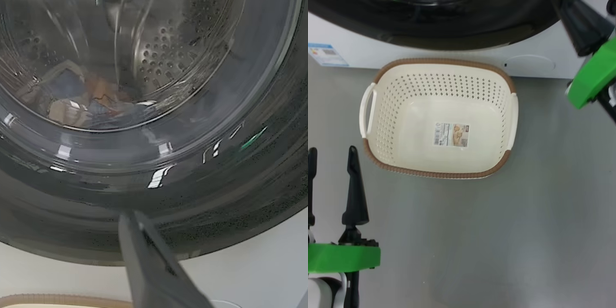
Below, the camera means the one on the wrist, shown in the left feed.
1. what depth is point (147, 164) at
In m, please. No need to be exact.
0.40m
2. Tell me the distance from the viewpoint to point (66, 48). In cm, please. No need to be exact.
35cm
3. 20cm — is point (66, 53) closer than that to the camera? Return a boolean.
false
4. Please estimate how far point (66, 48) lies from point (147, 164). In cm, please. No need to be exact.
14cm
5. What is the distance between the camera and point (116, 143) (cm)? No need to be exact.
40cm
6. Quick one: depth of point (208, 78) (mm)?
377mm
